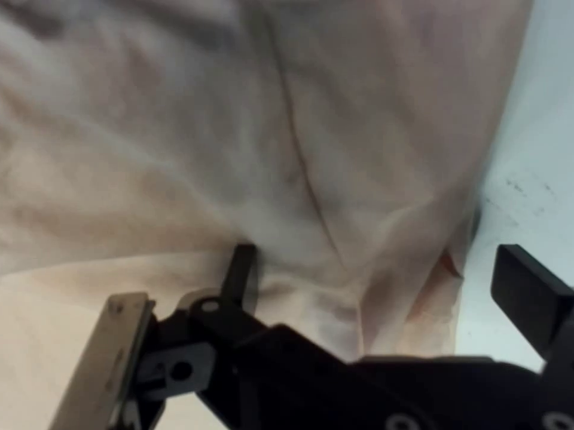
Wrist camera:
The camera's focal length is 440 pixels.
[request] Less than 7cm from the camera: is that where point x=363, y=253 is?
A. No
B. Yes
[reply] A
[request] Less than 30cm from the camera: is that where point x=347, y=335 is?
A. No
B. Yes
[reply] B
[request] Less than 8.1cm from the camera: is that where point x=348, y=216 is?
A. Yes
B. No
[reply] B
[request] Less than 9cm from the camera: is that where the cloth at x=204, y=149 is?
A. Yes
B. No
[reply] B
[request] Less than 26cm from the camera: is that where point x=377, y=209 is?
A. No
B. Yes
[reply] B
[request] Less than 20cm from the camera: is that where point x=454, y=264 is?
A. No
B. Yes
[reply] B
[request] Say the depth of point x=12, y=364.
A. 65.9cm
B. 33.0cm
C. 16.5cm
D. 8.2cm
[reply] C
